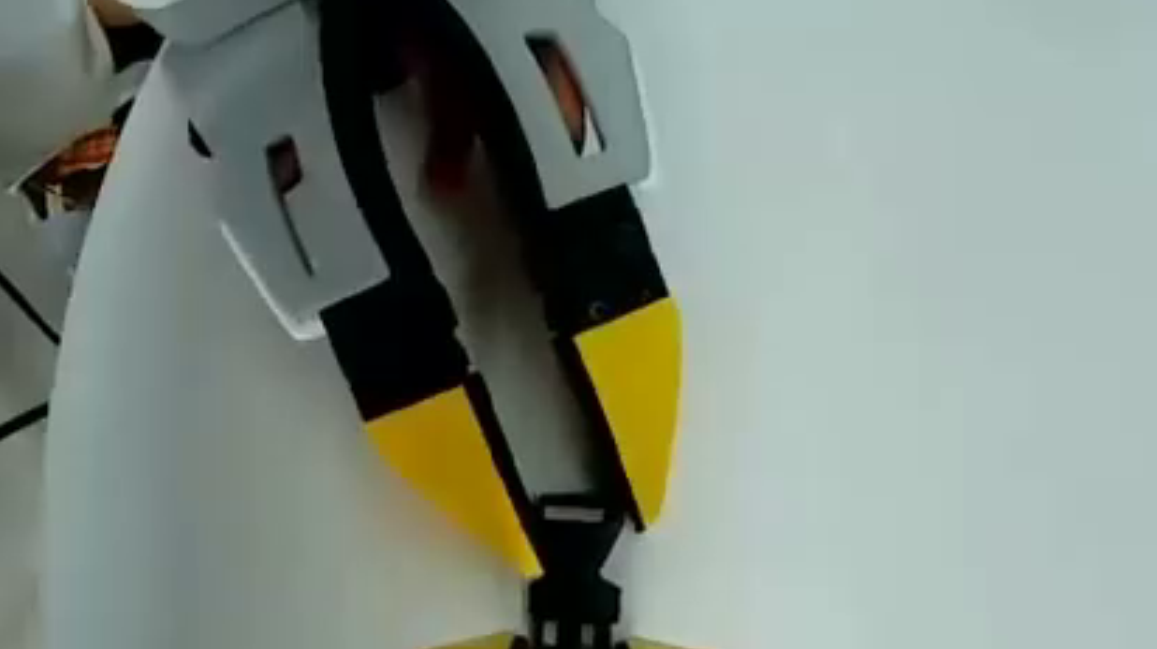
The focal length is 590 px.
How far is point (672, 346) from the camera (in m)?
0.12
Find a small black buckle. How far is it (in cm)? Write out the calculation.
Pixel: (571, 599)
Edges: (528, 599), (618, 602)
Size in pixels = sqrt((618 - 528)^2 + (602 - 599)^2) = 90 px
True size ≈ 2.1 cm
Distance = focal length * true size / size in pixels = 590 * 2.1 / 90 = 13.8 cm
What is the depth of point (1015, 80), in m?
0.17
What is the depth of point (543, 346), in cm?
14.9
